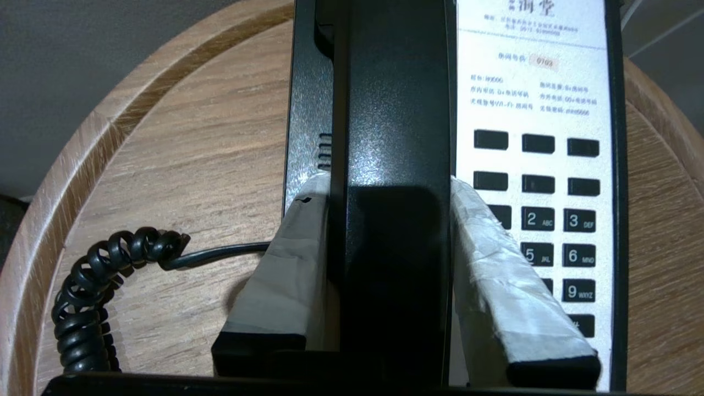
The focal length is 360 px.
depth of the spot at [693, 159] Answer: 9.0 inches.
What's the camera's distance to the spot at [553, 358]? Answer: 2.2 inches.
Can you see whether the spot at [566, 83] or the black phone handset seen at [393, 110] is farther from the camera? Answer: The spot at [566, 83].
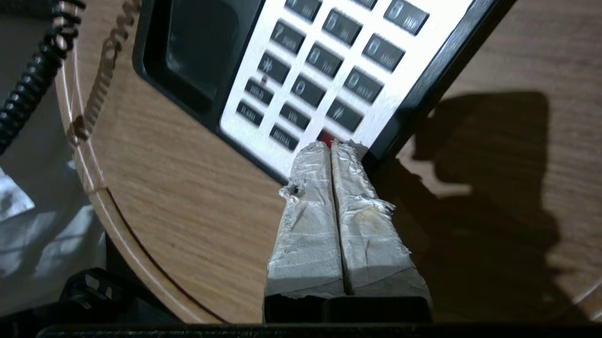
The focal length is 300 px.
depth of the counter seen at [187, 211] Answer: 8.4 inches.
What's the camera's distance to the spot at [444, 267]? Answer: 6.3 inches.
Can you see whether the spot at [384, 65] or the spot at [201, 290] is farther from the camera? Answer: The spot at [201, 290].
